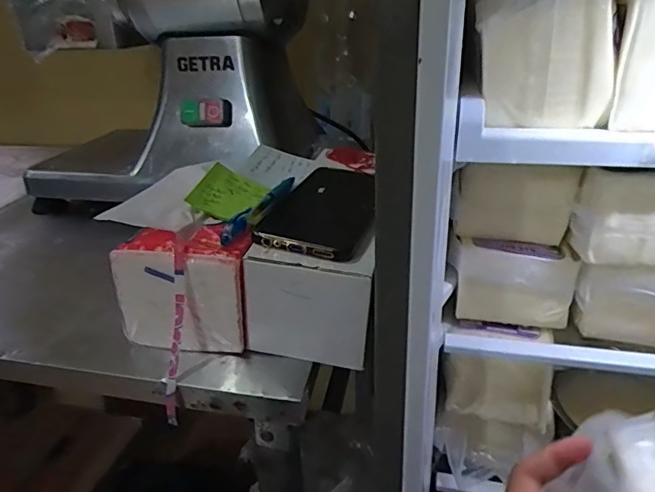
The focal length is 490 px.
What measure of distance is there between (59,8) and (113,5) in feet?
0.308

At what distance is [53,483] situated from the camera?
3.054 feet

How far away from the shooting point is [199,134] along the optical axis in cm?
58.8

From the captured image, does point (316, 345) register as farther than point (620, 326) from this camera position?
No

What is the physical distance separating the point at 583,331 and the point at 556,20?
0.276m

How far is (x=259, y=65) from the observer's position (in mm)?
575

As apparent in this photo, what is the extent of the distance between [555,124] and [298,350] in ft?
0.843

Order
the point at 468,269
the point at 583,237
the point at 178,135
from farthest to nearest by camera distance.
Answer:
the point at 178,135
the point at 468,269
the point at 583,237

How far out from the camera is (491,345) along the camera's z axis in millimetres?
460

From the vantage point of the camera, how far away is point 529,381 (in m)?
0.473

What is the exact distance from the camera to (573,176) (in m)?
0.430

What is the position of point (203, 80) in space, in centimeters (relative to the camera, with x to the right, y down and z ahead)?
(-15.0, -19.9, 58.2)

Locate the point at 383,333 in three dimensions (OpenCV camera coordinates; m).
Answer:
(0.039, 0.061, 0.348)

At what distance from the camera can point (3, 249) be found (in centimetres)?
56.5

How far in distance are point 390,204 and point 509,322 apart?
254 millimetres

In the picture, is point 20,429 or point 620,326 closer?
point 620,326

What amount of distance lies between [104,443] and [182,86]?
2.539 ft

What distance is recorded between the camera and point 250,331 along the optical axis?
371 millimetres

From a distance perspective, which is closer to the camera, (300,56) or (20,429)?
(300,56)

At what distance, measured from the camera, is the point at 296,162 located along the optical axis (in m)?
0.532

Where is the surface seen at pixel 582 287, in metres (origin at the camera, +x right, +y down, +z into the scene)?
(0.224, 0.036, 0.443)

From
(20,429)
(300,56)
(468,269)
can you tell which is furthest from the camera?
(20,429)

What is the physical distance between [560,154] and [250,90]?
1.204 feet
